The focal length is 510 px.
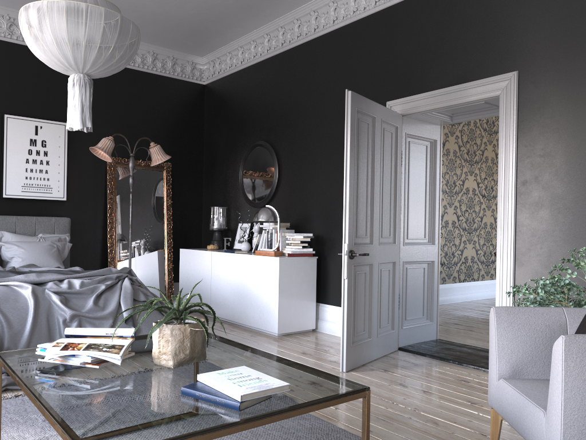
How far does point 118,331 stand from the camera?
2391mm

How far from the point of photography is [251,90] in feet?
23.7

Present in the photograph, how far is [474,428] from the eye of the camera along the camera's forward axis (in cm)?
310

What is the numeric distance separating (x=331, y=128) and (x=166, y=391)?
14.6 ft

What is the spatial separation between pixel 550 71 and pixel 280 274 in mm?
3203

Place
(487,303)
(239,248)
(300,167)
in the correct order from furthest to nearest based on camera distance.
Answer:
(487,303) → (239,248) → (300,167)

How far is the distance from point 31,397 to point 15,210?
5427mm

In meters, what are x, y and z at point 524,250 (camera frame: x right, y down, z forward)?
(1.88, 0.16, 4.12)

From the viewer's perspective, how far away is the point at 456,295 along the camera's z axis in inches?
343

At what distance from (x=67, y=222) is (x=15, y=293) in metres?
2.72

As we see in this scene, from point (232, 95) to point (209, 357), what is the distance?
583 centimetres

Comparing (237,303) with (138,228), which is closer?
(237,303)

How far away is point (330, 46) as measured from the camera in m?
5.95

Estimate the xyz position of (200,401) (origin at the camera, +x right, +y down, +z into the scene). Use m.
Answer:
(-0.33, 0.62, 1.82)

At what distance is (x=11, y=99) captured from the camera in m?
6.52

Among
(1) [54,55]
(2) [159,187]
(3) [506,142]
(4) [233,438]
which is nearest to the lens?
(4) [233,438]

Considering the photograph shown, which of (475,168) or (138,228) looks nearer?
(138,228)

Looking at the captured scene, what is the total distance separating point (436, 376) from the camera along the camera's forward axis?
4213 millimetres

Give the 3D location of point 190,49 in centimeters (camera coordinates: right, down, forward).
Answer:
(-157, -275, 774)

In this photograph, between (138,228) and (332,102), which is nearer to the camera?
(332,102)

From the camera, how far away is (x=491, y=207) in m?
9.45

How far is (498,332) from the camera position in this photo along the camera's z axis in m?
2.66

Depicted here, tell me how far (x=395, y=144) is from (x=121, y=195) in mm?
4221
